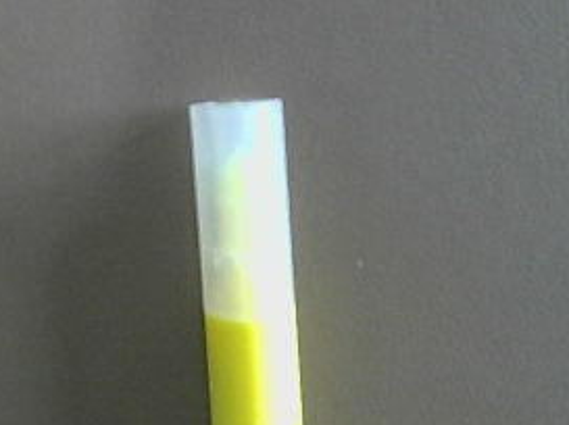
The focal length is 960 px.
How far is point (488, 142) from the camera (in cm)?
16.9
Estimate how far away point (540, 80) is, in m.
0.168
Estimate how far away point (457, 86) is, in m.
0.168
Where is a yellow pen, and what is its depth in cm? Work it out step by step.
Pixel: (238, 136)
Endpoints: (209, 369), (297, 363)
Apparent size = √((297 − 209)² + (369 − 363)²) = 88 px
True size ≈ 1.5 cm
Depth = focal length × true size ÷ apparent size = 960 × 1.5 ÷ 88 = 16.4 cm
